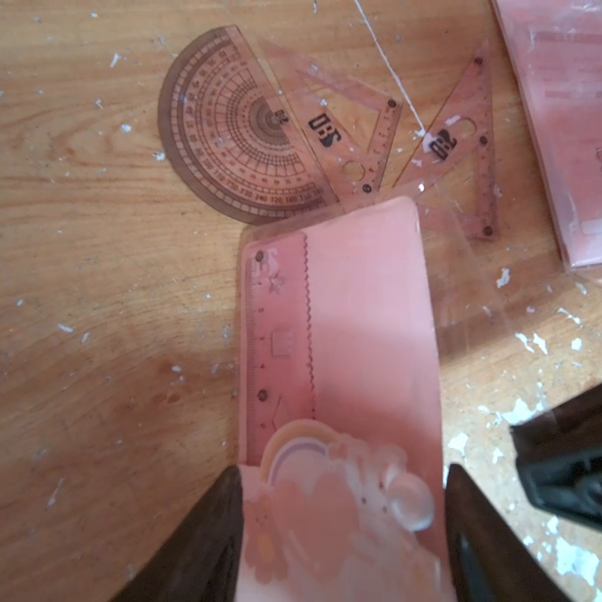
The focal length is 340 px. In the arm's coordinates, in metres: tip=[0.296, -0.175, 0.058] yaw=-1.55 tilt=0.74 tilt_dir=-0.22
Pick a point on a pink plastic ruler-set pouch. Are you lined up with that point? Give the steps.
Pink plastic ruler-set pouch: at (577, 71)
Going straight down, the gripper lands at: (316, 453)
Gap right in the image ≈ 0.153 m
Gap up in the image ≈ 0.195 m
Image right, in the arm's axes = (cos(yaw), sin(yaw)) = (cos(-1.55), sin(-1.55)) = (0.021, -1.000)
Image up, in the arm's axes = (-sin(yaw), cos(yaw)) = (1.000, 0.021)
Move = gap right × image right + gap up × image up = 0.153 × (0.021, -1.000) + 0.195 × (1.000, 0.021) = (0.198, -0.149) m
Goal = tip + move = (0.296, -0.175) + (0.198, -0.149) = (0.494, -0.324) m
Distance to move = √(0.198² + (-0.149)²) = 0.248 m
Lined up (within 0.02 m)? 0.248 ≥ 0.02, so no
